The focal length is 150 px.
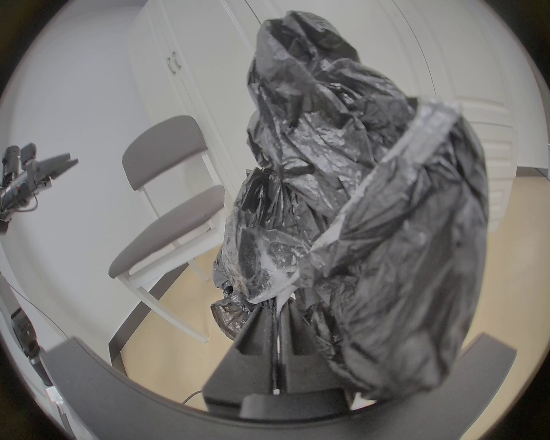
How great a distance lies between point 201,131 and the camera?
1.799 ft

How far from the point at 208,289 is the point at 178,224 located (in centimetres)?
58.2

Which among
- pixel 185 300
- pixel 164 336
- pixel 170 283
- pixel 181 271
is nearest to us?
pixel 164 336

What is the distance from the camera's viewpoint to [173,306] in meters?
0.671

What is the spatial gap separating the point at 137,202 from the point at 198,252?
82.8 cm

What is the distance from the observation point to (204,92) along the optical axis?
434mm

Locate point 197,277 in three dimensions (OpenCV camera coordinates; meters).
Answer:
(-0.487, 0.355, 0.839)

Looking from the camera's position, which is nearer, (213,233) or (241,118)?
(213,233)

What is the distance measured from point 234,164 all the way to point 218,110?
0.225 meters

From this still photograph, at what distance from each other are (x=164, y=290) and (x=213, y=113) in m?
1.080

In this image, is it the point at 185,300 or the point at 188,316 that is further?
the point at 185,300

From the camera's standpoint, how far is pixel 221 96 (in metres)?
0.429

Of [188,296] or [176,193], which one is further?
[176,193]

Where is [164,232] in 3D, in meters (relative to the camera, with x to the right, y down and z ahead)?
(-0.237, 0.025, 0.276)

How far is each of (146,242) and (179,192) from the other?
71.0cm

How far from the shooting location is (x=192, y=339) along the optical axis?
475mm

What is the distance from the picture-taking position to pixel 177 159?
1.705 ft

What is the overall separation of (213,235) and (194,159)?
1.795 ft

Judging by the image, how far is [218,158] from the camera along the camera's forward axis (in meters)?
0.609

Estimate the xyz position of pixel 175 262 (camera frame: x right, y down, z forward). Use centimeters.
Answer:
(-23.7, 9.9, 30.7)

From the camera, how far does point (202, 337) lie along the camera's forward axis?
0.439 metres

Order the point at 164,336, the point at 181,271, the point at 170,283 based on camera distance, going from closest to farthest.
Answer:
the point at 164,336 → the point at 170,283 → the point at 181,271

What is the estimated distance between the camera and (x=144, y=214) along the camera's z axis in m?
0.774
